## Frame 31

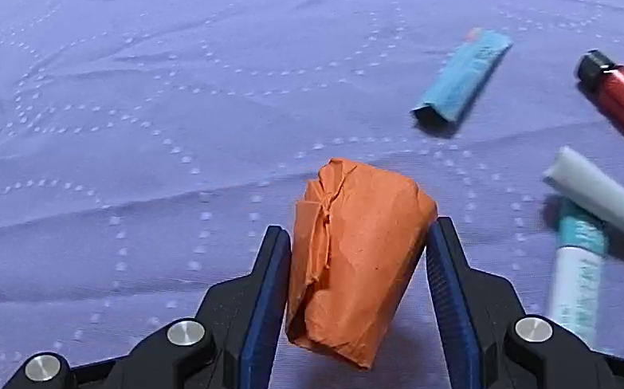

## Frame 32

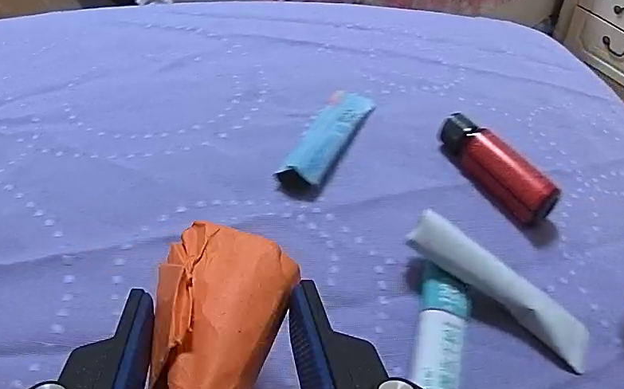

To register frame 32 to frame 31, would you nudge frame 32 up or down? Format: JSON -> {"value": "up"}
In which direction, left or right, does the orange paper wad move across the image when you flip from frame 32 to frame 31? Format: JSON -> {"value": "right"}
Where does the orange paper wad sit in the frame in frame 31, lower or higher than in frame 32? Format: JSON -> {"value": "higher"}
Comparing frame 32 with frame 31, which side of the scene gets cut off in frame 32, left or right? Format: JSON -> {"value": "left"}
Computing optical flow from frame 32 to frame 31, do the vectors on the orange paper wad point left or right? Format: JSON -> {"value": "right"}
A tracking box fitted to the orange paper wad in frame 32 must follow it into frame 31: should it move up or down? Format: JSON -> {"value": "up"}
